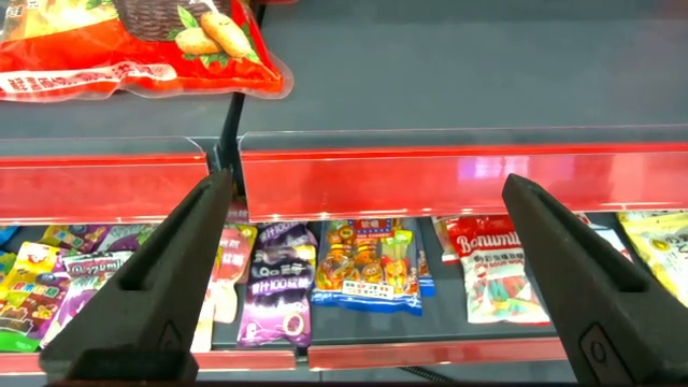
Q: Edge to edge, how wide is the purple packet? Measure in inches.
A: 3.5
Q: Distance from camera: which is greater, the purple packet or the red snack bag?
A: purple packet
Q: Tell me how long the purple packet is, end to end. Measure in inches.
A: 5.2
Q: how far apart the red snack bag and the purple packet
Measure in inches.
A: 14.8
